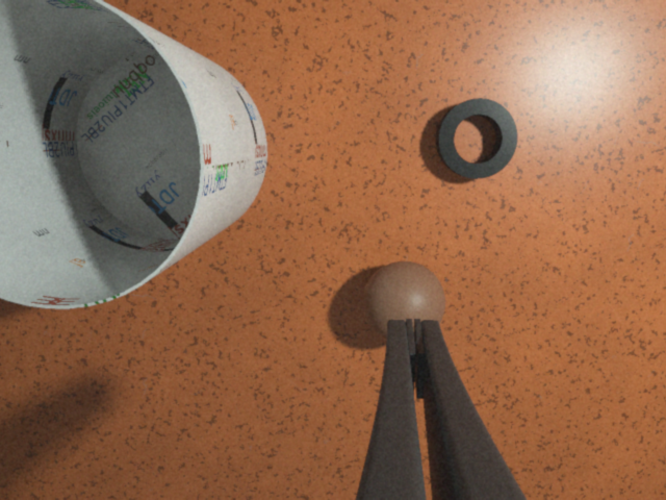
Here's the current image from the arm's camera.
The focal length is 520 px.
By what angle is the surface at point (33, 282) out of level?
Approx. 89°.
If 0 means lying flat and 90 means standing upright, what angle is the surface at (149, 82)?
Approx. 0°.
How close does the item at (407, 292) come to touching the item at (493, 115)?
Approx. 0.066 m.
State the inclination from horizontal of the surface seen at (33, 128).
Approx. 89°.
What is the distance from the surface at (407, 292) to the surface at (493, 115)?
Approx. 0.129 m.
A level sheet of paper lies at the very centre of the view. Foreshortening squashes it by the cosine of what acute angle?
Approx. 13°.
